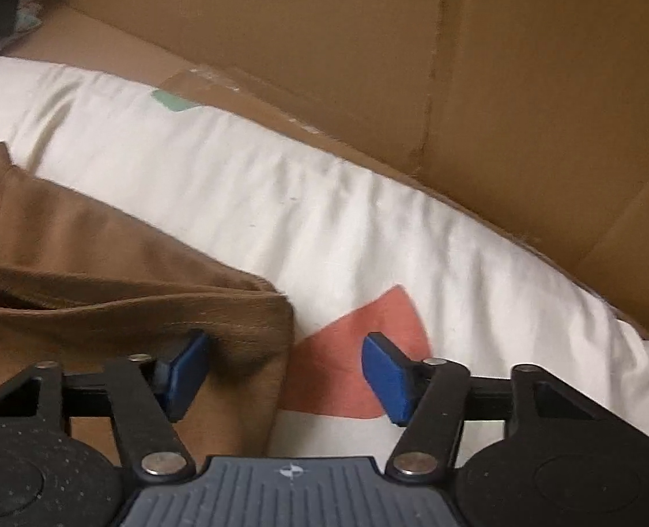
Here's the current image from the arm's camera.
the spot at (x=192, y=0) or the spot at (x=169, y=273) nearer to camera The spot at (x=169, y=273) is nearer the lens.
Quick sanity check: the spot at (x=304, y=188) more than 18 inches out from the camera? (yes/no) no
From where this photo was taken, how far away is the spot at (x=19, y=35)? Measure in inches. Close to 14.3 inches.
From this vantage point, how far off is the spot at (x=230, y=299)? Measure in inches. The spot at (x=230, y=299) sits about 5.8 inches away.
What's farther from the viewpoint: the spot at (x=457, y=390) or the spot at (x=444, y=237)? The spot at (x=444, y=237) lies farther out.
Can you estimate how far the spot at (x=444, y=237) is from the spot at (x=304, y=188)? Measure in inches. That's roughly 3.2 inches.
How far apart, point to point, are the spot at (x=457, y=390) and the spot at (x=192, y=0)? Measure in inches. Close to 13.3 inches.
